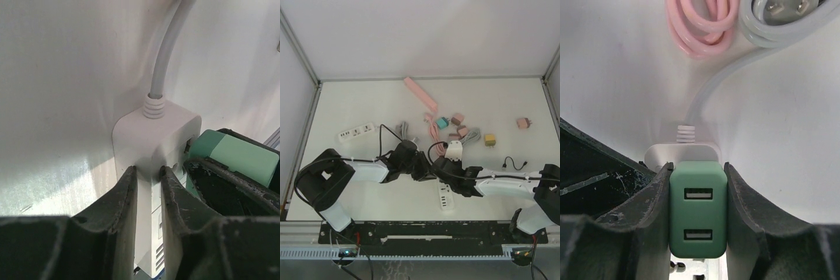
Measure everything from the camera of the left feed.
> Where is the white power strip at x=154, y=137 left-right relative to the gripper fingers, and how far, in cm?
0.3 cm right, more or less.
